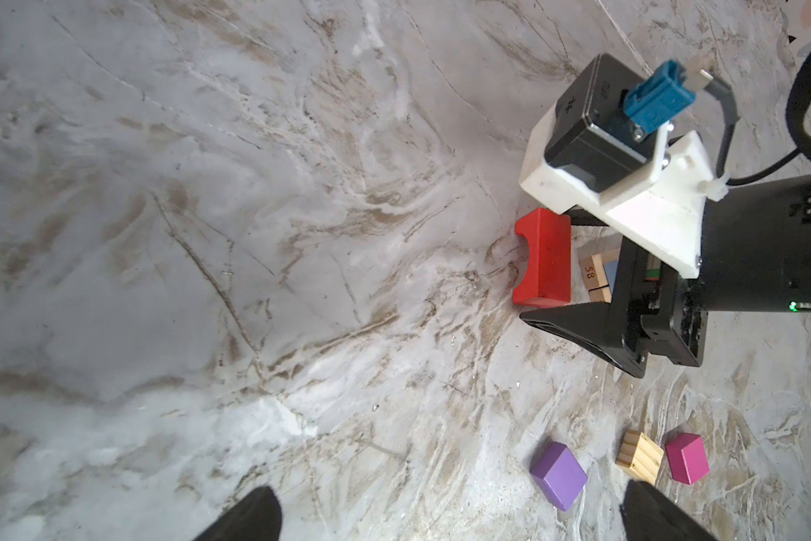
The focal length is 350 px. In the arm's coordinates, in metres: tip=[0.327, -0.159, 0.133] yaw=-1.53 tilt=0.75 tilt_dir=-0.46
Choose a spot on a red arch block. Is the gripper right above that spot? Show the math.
Red arch block: pixel (546, 259)
Spot straight below the gripper: (365, 435)
Gap right in the picture ≈ 0.114 m
Gap up in the picture ≈ 0.105 m
Picture right, in the arm's axes = (cos(yaw), sin(yaw)) = (cos(-1.53), sin(-1.53)) = (0.041, -0.999)
Picture up, in the arm's axes = (-sin(yaw), cos(yaw)) = (0.999, 0.041)
Move = gap right · picture right + gap up · picture up = 0.114 · (0.041, -0.999) + 0.105 · (0.999, 0.041) = (0.110, -0.110) m
New position = tip + move = (0.327, -0.159) + (0.110, -0.110) = (0.437, -0.269) m
Length of the move = √(0.110² + (-0.110)²) = 0.156 m
Lined up (within 0.02 m)? 0.156 ≥ 0.02, so no
